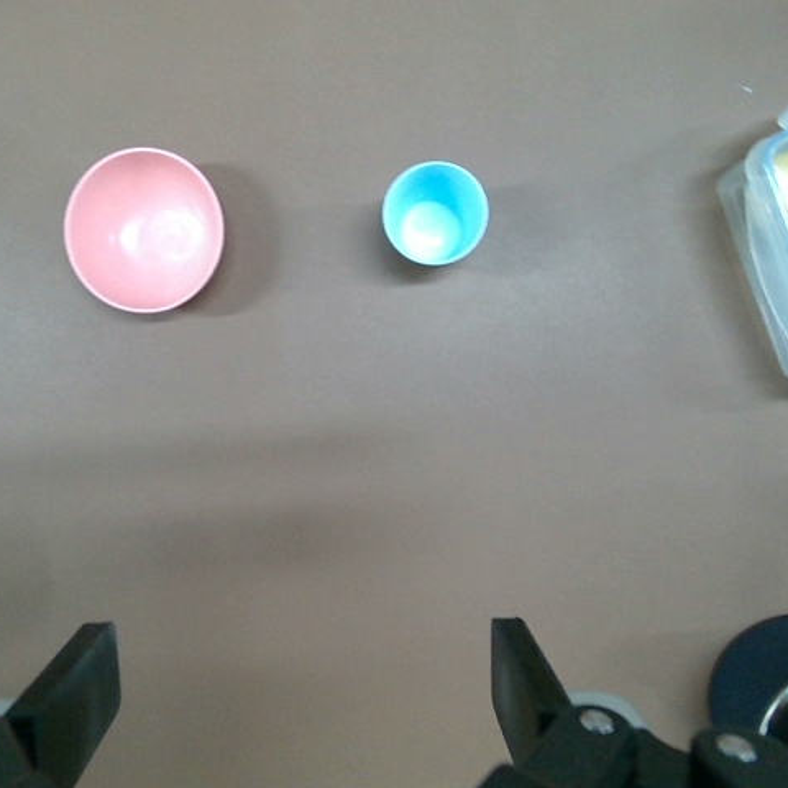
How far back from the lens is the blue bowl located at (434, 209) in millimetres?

543

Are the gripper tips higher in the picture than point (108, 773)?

yes

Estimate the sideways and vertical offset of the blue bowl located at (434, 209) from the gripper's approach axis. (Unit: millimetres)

88 right, then 175 up

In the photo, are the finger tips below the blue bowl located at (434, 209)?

yes

